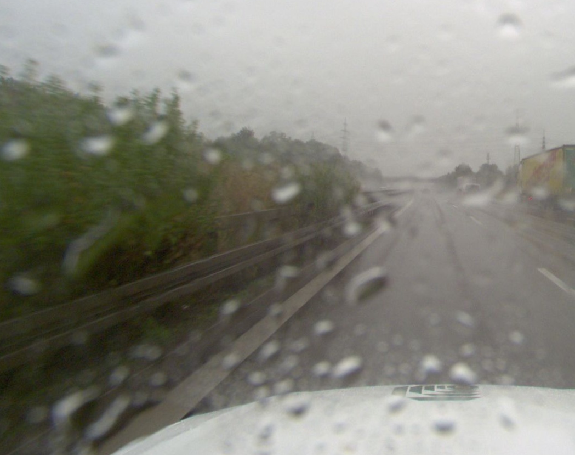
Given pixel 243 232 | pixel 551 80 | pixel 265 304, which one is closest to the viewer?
pixel 265 304

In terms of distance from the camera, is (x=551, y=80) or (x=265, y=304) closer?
(x=265, y=304)

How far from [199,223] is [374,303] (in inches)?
108

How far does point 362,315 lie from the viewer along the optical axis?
6.47 meters

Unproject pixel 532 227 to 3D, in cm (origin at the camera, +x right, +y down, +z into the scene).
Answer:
(1353, 9, 2740)

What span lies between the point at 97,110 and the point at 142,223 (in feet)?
3.08

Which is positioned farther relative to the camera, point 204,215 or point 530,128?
point 530,128

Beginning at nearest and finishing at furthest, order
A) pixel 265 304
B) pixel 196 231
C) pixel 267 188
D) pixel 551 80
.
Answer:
pixel 196 231 → pixel 265 304 → pixel 267 188 → pixel 551 80

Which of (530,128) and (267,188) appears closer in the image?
(267,188)

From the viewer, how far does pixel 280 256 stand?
999 centimetres

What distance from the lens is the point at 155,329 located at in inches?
201

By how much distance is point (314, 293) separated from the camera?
7.97 meters

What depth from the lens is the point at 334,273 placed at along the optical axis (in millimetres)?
9657

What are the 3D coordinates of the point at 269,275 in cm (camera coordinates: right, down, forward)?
(-19, 72, 872)

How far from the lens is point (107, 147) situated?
4.86 m

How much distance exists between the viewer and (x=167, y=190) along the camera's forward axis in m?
4.74

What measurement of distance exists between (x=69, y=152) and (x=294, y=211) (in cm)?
723

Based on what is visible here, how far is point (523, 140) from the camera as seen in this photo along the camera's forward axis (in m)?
27.3

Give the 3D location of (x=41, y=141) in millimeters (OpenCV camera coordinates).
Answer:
(-1571, -592, 4096)

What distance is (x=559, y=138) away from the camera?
26.4 metres

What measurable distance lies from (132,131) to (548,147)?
1066 inches

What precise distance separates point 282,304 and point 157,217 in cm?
314

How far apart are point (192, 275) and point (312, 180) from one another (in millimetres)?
6721
